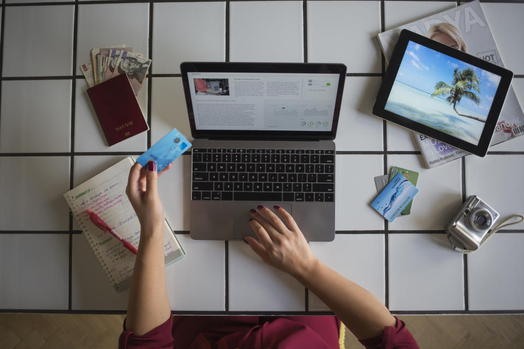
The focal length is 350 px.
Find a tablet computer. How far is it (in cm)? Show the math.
Pixel: (442, 92)
Edges: (388, 68), (497, 118)
Span in pixels = sqrt((497 - 388)^2 + (118 - 68)^2) = 120 px
Physical span: about 22.7 cm
Depth = focal length * physical span / span in pixels = 350 * 22.7 / 120 = 66.2 cm
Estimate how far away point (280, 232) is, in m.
0.61
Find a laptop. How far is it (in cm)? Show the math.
Pixel: (262, 144)
Edges: (255, 235), (268, 64)
Span in pixels = sqrt((268 - 255)^2 + (235 - 64)^2) = 171 px
Physical span: about 32.1 cm
Depth = focal length * physical span / span in pixels = 350 * 32.1 / 171 = 65.7 cm
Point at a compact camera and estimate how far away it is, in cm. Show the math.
Pixel: (471, 224)
Edges: (455, 248), (485, 203)
Span in pixels = sqrt((485 - 455)^2 + (248 - 203)^2) = 54 px
Physical span: about 10.0 cm
Depth = focal length * physical span / span in pixels = 350 * 10.0 / 54 = 64.8 cm
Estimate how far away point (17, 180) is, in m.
0.68
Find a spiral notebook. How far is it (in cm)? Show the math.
Pixel: (117, 218)
Edges: (92, 178), (130, 285)
Span in pixels = sqrt((130 - 92)^2 + (285 - 178)^2) = 114 px
Physical span: about 21.5 cm
Depth = focal length * physical span / span in pixels = 350 * 21.5 / 114 = 66.0 cm
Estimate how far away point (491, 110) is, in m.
0.66
